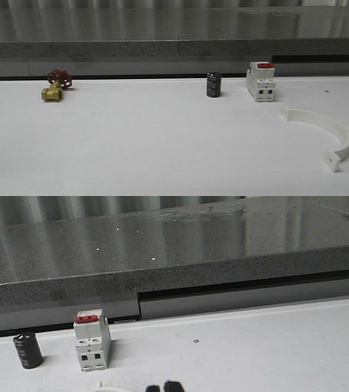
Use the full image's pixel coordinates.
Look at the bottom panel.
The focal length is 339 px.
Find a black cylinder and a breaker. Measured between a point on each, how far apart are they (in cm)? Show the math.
Black cylinder: at (27, 351), depth ≈ 48.1 cm
Breaker: at (92, 340), depth ≈ 46.1 cm
Difference in the image plane ≈ 9.6 cm
Depth difference = 48.1 - 46.1 = 2.0 cm
Straight-line distance = √(difference in the image plane² + depth difference²) = √(9.6² + 2.0²) = 9.8 cm
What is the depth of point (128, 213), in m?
1.032
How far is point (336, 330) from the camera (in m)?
0.494
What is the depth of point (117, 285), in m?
0.551
